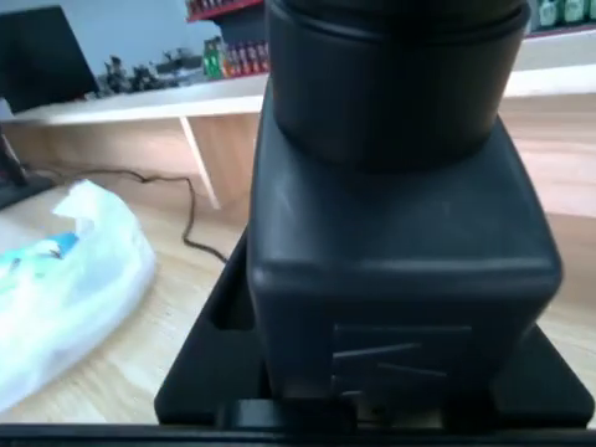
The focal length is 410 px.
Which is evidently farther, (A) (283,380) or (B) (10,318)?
(B) (10,318)

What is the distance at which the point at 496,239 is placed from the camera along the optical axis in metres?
0.051

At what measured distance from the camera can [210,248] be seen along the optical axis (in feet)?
1.698

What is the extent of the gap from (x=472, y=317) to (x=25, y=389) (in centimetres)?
41.7

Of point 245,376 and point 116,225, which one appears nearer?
point 245,376

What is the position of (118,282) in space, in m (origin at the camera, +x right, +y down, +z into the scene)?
(-0.194, 0.064, 0.449)

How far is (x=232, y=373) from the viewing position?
0.075m

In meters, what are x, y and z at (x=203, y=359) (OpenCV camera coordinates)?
(-0.018, 0.026, 0.077)

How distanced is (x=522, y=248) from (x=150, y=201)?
767 millimetres

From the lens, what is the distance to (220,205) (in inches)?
25.62

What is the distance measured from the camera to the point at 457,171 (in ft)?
0.189

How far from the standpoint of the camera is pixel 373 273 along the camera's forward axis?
5.0 centimetres

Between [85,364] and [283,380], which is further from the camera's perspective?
[85,364]

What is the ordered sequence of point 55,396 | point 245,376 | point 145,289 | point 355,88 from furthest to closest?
point 145,289
point 55,396
point 245,376
point 355,88

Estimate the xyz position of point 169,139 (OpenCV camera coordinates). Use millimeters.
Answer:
(-264, -174, 853)

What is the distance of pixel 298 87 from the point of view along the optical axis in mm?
55

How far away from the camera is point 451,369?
0.063 m

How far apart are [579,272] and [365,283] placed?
0.373 meters

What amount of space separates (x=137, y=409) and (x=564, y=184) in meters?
0.406

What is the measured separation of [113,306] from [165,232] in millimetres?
187

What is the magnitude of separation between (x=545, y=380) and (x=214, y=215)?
0.584 meters

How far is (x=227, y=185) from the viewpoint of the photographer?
65.7 centimetres

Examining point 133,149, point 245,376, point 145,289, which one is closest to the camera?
point 245,376
